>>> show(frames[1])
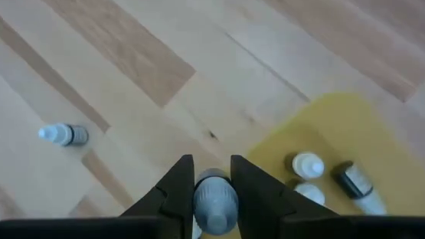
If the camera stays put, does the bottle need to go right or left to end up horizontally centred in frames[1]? right
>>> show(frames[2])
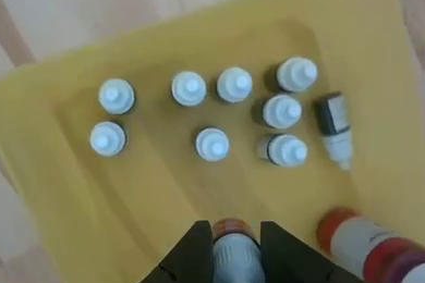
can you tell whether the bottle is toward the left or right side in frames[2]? right
